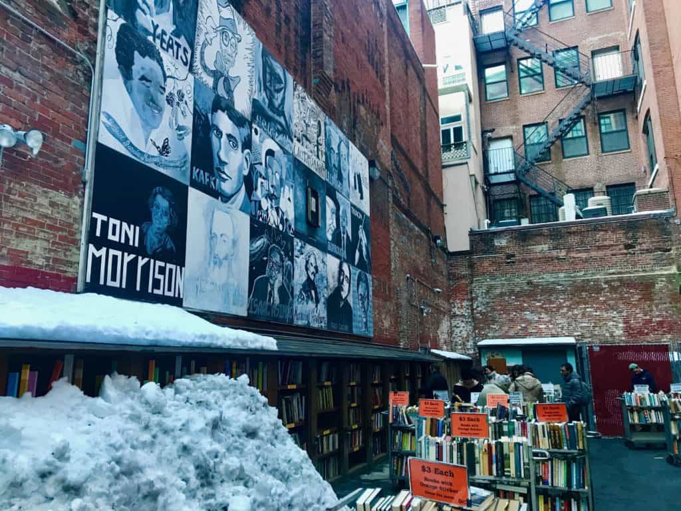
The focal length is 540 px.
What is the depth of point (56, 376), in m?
4.465
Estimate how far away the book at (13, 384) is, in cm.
416.8
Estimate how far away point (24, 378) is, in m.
4.246
